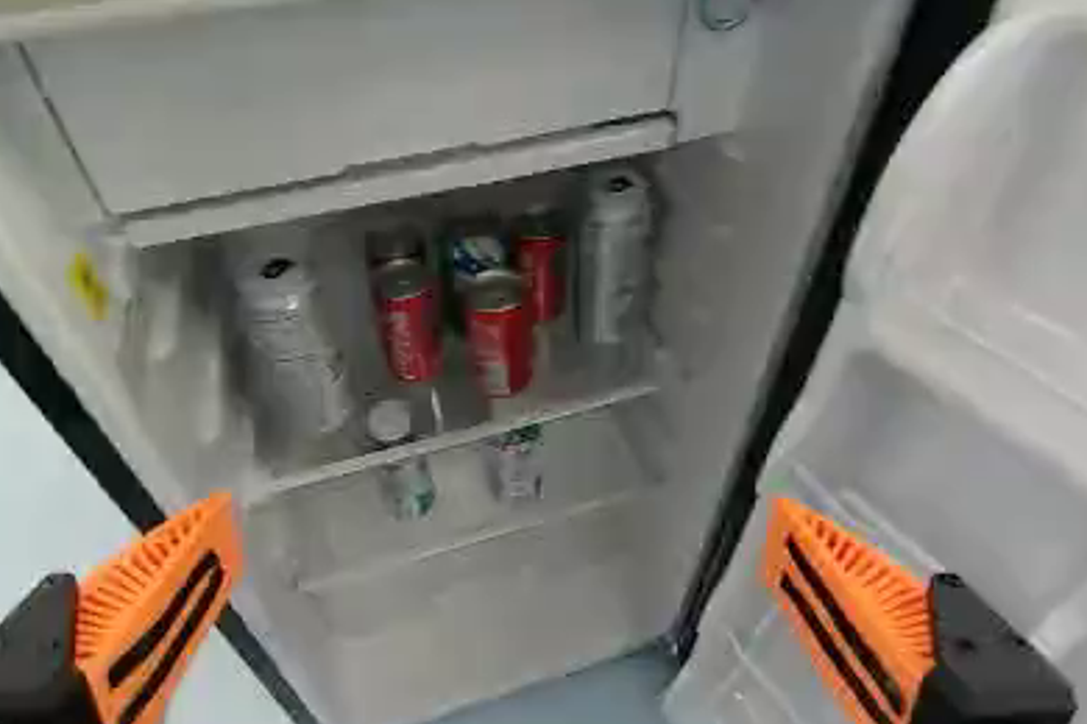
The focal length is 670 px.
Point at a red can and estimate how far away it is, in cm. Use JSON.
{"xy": [497, 316], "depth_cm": 53.5}
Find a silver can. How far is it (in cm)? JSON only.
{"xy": [617, 204], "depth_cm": 53.8}
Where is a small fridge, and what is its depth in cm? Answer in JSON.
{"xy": [988, 135], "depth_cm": 27.6}
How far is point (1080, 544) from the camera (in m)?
0.293
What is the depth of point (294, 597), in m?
0.638
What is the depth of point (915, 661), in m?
0.120
